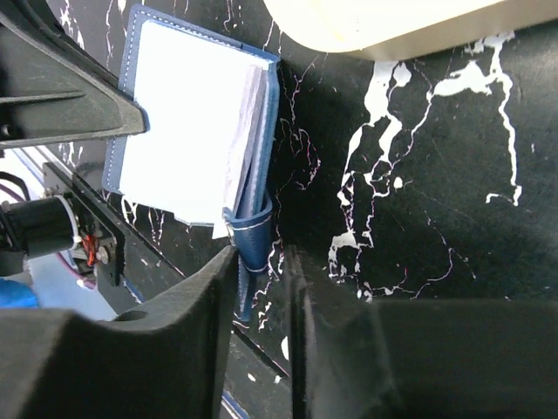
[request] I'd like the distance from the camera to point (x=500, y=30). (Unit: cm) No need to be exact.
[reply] 11 cm
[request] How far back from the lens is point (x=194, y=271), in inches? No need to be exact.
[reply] 10 in
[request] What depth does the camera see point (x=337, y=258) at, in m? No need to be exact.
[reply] 0.18 m
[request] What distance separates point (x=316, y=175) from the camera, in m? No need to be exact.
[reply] 0.17 m
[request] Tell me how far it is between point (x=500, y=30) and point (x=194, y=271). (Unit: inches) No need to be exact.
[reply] 9 in
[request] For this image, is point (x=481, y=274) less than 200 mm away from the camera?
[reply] yes
